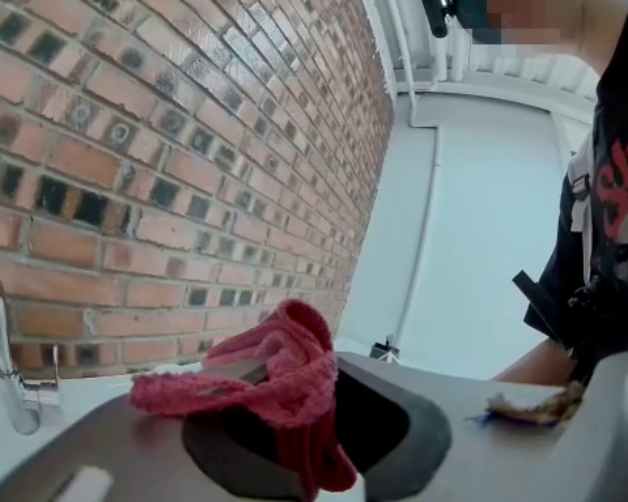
The estimated depth of pixel (470, 225) from the camera is 0.991 metres.
The depth of pixel (351, 92) is 0.746 metres.
Of pixel (438, 348) and pixel (297, 148), the more distant from the viewpoint is pixel (438, 348).
From the camera's viewpoint, the closer of pixel (264, 266) and pixel (195, 298) is pixel (195, 298).
The distance of pixel (470, 225) from pixel (351, 92) is about 1.004 metres.
Seen from the camera, pixel (489, 192) lies at a depth of 0.957 metres.
Straight-line distance, pixel (438, 348) to pixel (264, 266): 1.069 metres.
The estimated distance from pixel (195, 298) to pixel (297, 148) is 0.502 metres.
